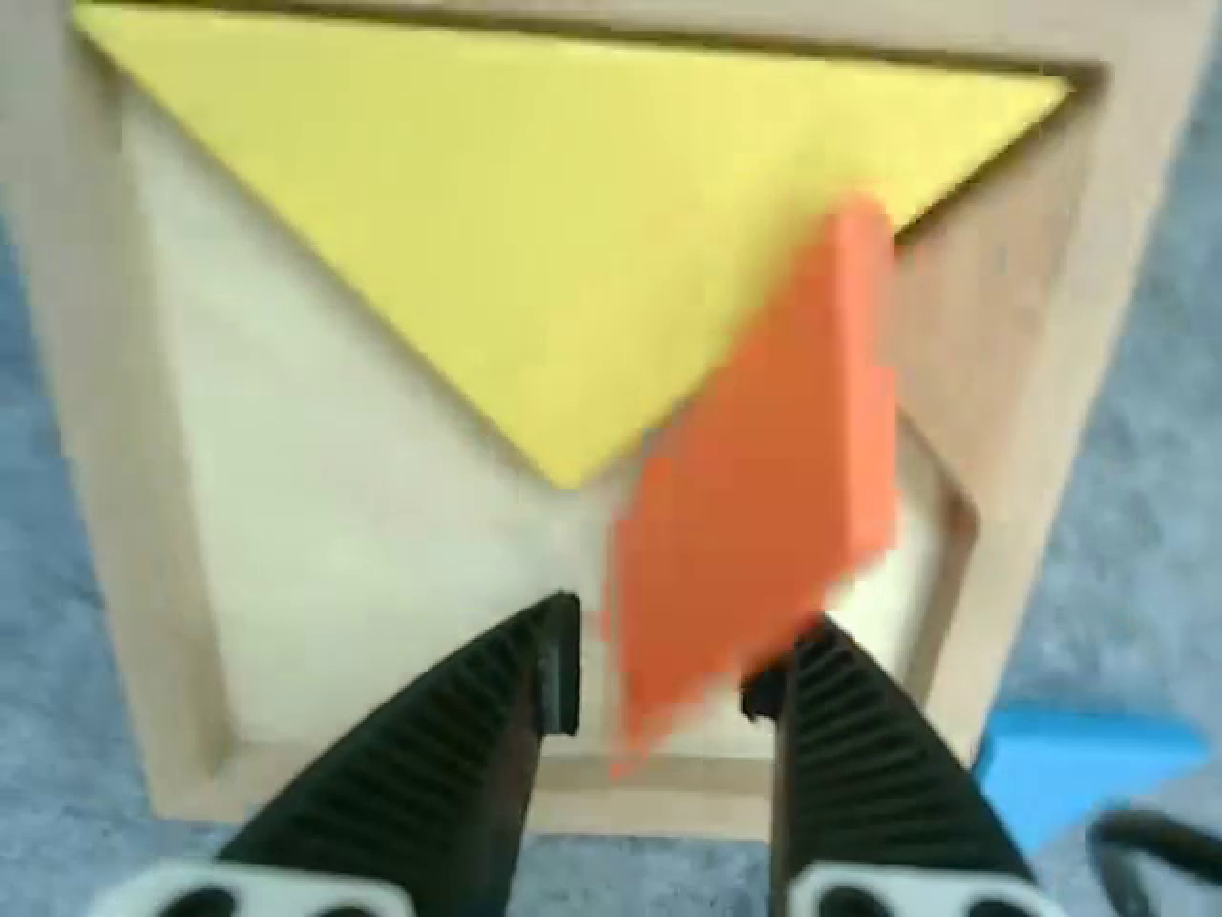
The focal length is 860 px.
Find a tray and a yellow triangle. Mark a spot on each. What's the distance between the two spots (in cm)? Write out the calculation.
Tray: at (86, 476), depth ≈ 9.0 cm
Yellow triangle: at (552, 232), depth ≈ 7.9 cm
Offset across the image ≈ 5.5 cm
Depth offset = 9.0 - 7.9 = 1.1 cm
Distance = √(offset across the image² + depth offset²) = √(5.5² + 1.1²) = 5.6 cm
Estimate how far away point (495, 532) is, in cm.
10.4
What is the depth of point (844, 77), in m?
0.073
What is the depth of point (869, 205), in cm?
7.4
